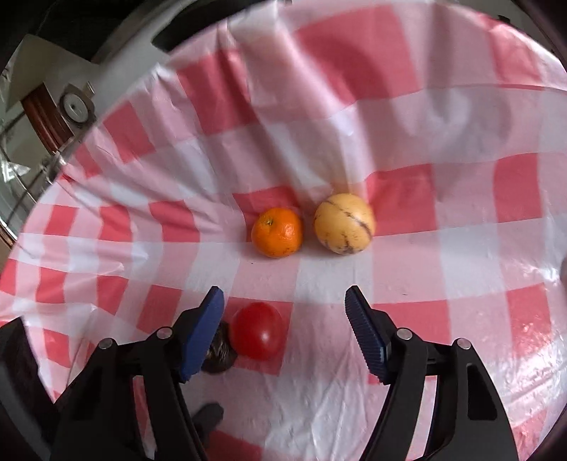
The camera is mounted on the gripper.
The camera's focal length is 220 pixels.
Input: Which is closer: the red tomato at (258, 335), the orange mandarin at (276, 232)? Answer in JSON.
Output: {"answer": "red tomato"}
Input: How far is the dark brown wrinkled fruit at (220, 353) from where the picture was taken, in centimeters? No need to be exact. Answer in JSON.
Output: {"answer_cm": 13}
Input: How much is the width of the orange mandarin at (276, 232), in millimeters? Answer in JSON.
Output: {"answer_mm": 41}
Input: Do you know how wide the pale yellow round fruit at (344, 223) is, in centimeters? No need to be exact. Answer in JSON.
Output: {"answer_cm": 4}
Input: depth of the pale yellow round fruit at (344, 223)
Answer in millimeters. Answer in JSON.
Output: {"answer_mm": 141}
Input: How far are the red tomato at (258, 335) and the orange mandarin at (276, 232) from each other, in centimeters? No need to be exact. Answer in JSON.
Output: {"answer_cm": 8}
